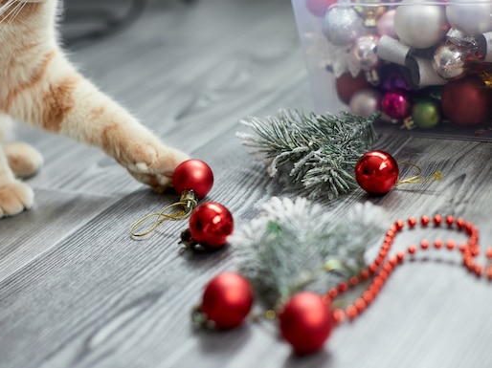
### Estimate the red christmas bauble at x=305, y=322's real width, not how big it looks in the image. Report lengths in m. Digits only.
0.034

### Estimate the green pine needle at x=313, y=148's real width, not how big it looks in the image. Report lengths in m. Digits only.
0.068

### How far away does the silver christmas bauble at x=420, y=21 sit from the point where this was shot, in m? Digits only.
0.866

